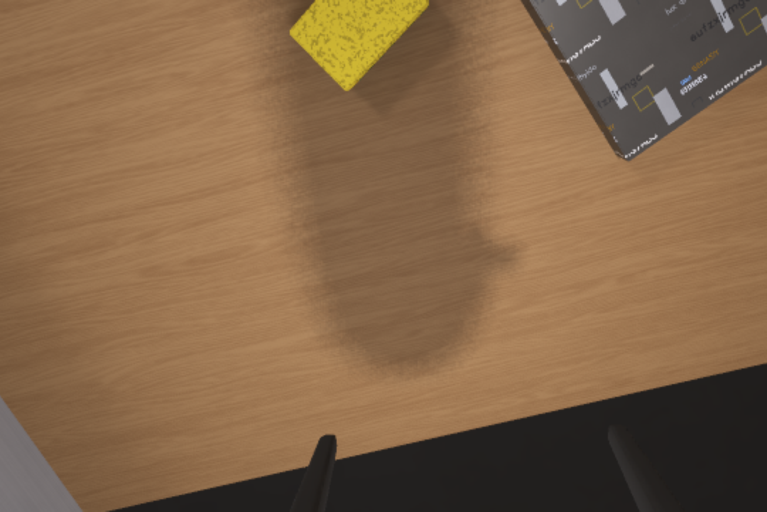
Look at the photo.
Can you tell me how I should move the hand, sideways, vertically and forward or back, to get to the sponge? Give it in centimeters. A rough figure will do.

Left 6 cm; up 10 cm; forward 30 cm

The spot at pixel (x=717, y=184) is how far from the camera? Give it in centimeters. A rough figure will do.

45 cm

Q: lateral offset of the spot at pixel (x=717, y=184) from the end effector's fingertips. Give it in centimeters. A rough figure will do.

Right 24 cm

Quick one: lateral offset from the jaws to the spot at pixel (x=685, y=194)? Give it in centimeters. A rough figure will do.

Right 22 cm

